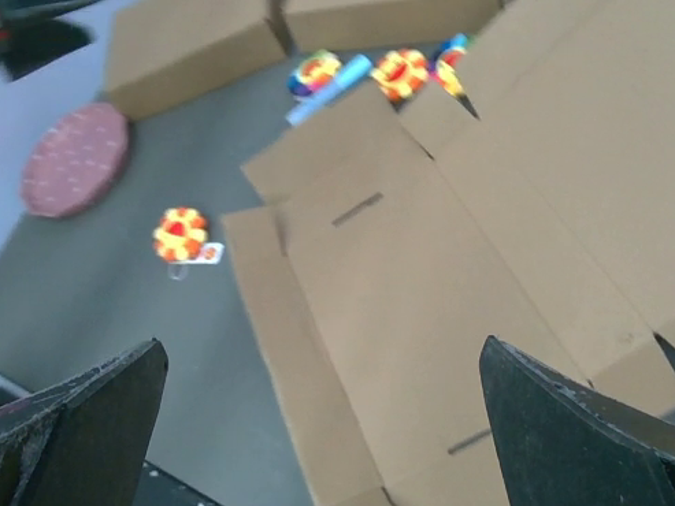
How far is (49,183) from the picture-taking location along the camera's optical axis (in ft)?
2.601

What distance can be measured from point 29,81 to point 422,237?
67.9 centimetres

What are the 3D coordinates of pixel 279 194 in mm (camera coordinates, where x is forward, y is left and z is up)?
(605, 64, 65)

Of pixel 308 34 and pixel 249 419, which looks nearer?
pixel 249 419

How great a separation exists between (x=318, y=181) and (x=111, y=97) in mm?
358

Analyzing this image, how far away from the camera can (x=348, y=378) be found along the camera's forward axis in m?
0.484

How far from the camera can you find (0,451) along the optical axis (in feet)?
0.244

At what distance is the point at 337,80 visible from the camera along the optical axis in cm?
64.3

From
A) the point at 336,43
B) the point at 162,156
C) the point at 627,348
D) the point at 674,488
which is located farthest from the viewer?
the point at 162,156

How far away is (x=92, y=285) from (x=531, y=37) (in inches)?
22.47

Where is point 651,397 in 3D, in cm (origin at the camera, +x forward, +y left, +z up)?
(37.8, -22.5, -10.4)

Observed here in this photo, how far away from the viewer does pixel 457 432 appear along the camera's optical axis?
1.399 feet

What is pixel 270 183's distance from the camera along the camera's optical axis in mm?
602

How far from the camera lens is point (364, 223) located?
555mm

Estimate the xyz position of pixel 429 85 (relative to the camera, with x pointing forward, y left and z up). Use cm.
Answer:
(53.7, -9.0, 16.5)

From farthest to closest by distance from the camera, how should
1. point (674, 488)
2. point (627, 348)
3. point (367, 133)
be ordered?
point (367, 133) → point (627, 348) → point (674, 488)

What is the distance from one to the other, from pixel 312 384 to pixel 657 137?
0.351m

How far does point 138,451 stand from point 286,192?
1.613 ft

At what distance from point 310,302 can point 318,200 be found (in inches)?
4.79

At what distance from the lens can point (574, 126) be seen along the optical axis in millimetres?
464

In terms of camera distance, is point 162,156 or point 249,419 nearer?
point 249,419

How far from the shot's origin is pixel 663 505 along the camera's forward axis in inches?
2.69

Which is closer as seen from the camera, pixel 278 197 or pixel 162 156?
pixel 278 197
